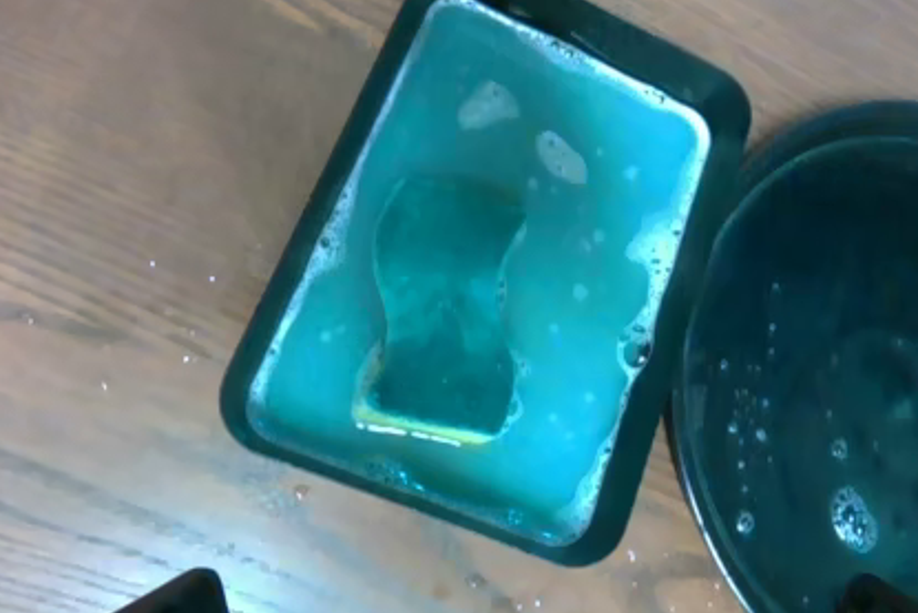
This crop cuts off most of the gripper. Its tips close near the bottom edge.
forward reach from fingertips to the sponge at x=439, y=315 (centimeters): 25.8
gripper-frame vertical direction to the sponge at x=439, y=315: down
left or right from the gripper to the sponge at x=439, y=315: left
